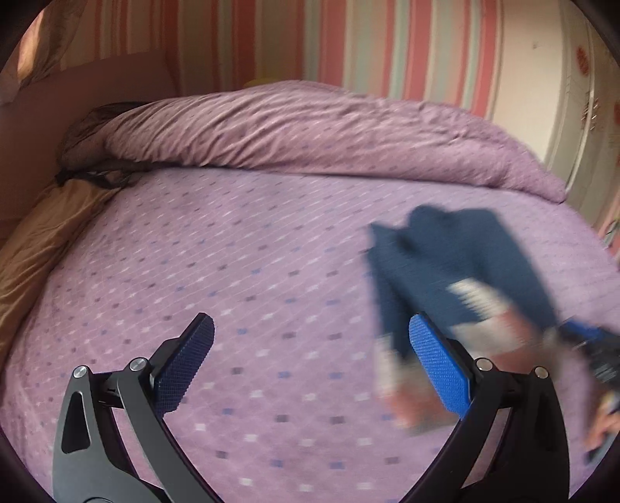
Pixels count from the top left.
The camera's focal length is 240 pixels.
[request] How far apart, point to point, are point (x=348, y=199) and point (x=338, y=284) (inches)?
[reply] 8.8 in.
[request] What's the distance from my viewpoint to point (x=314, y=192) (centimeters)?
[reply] 50.2 cm.
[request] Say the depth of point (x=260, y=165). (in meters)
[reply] 0.553 m.
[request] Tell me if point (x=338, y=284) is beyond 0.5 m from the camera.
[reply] No.
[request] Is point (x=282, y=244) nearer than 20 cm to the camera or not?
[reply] No.
